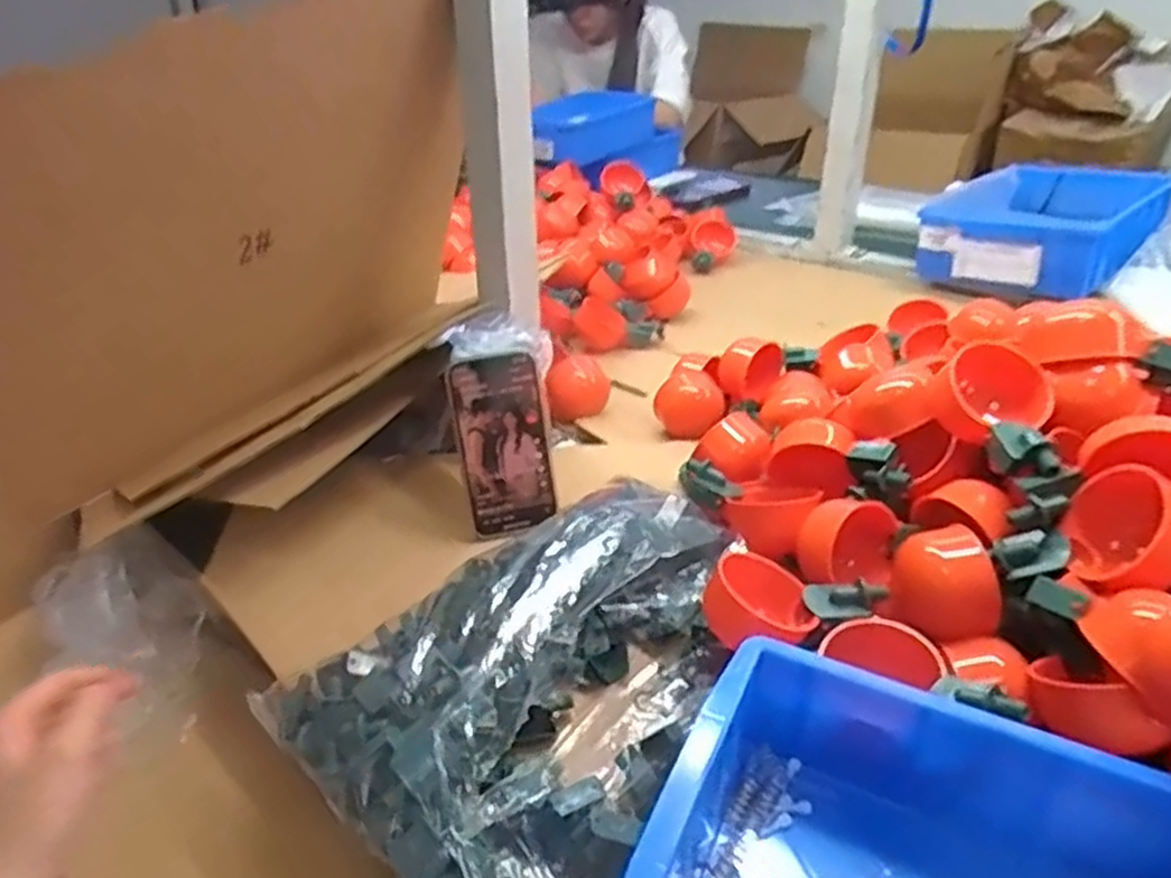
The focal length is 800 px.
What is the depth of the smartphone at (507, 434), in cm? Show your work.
Opposite edges: (489, 356), (520, 532)
Actual span across the line of sight: about 14.0 cm
Apparent span = sqrt((520 - 489)^2 + (532 - 356)^2) = 179 px
Distance from the camera = focal length * actual span / apparent span = 800 * 14.0 / 179 = 62.6 cm
